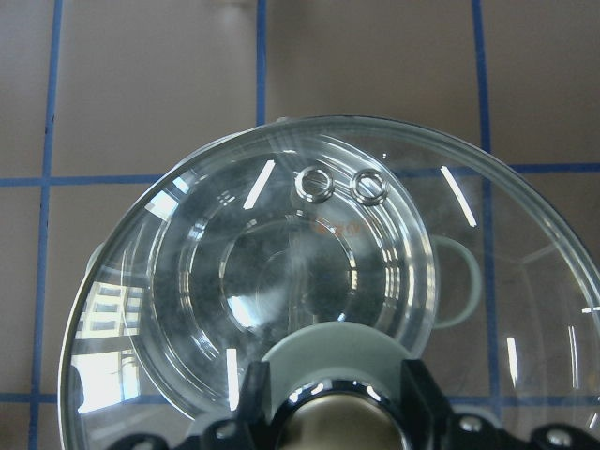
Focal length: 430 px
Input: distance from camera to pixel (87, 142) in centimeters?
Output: 48.1 cm, roughly.
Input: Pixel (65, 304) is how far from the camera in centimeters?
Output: Close to 46.2 cm.
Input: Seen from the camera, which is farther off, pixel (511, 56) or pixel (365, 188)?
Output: Pixel (511, 56) is further away.
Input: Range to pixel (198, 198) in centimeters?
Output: Around 22.1 cm.
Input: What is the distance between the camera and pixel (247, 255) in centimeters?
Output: Roughly 22.9 cm.
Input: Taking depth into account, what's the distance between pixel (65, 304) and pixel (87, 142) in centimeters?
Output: Estimated: 17.8 cm.
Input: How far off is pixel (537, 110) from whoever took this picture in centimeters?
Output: The depth is 44.9 cm.
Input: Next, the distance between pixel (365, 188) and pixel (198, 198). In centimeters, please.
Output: Close to 8.5 cm.
